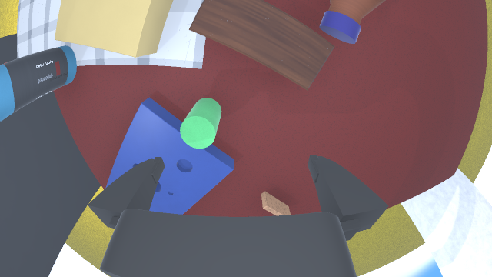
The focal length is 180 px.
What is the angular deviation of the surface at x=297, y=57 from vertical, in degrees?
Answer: 90
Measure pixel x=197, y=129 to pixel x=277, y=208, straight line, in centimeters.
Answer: 15.1
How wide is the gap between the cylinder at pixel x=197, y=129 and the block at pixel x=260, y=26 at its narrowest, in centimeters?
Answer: 5.3
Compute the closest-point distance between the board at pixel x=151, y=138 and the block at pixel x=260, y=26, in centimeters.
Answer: 8.3
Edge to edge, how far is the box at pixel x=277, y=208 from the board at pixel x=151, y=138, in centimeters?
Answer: 6.2
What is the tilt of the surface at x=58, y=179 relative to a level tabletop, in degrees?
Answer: 90
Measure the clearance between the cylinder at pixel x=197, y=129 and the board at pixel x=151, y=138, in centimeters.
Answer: 1.3
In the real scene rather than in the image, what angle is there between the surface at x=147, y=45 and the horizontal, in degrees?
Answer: 90
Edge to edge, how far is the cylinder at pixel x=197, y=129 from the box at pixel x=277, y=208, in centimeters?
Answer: 11.2
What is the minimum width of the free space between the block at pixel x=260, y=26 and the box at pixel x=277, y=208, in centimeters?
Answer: 14.3
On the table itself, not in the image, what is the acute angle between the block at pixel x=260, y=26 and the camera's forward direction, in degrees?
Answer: 61
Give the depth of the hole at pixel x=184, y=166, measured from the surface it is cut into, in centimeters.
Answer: 0.6
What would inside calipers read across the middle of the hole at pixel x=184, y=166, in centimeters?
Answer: 1.8
